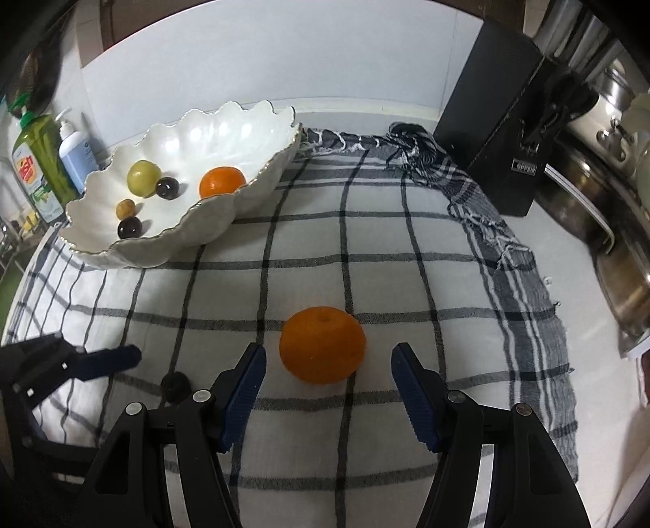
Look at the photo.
[INFO] the spot at column 228, row 75 observed depth: 24 centimeters.
[INFO] farther one between the spot at column 262, row 327 and the spot at column 309, row 316: The spot at column 262, row 327.
[INFO] depth reading for the spot at column 439, row 317: 17 centimeters.
[INFO] the spot at column 370, row 409 z-depth: 13 centimeters.
